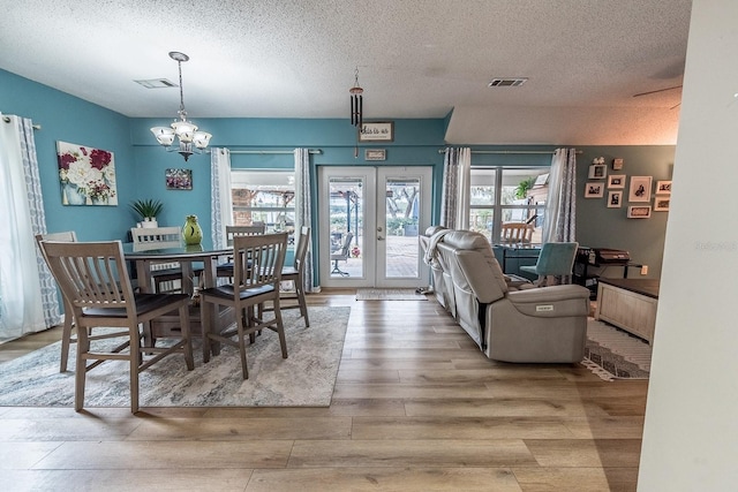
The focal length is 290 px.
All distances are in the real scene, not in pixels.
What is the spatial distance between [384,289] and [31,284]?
416cm

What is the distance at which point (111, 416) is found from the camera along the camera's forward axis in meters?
1.75

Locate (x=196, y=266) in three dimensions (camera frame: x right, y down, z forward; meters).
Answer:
(-1.75, 0.21, 2.92)

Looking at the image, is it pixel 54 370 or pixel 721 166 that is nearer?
pixel 721 166

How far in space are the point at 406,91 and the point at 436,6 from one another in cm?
143

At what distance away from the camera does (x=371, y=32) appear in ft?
7.51

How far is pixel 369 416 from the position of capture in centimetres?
175

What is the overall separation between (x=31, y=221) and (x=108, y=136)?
1.65 m

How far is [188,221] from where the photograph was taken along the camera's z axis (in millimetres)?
2811

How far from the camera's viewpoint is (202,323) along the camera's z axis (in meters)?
2.32

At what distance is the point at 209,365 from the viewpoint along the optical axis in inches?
91.1

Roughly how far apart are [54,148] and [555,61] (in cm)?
550

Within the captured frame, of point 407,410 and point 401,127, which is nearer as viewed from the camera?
point 407,410

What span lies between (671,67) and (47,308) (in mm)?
6906

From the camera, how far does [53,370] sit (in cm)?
224

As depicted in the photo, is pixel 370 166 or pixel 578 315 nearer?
pixel 578 315

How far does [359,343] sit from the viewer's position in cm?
274

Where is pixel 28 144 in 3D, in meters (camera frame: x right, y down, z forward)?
(-3.52, -1.05, 2.97)

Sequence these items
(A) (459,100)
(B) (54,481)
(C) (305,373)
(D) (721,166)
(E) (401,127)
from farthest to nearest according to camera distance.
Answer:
(E) (401,127) > (A) (459,100) > (C) (305,373) > (B) (54,481) > (D) (721,166)

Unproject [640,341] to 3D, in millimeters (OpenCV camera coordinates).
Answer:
(2610, 920, 2762)

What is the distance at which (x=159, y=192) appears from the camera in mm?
4520

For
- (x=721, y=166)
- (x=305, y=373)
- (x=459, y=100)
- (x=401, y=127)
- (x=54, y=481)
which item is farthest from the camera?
(x=401, y=127)

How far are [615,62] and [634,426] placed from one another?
3135 mm
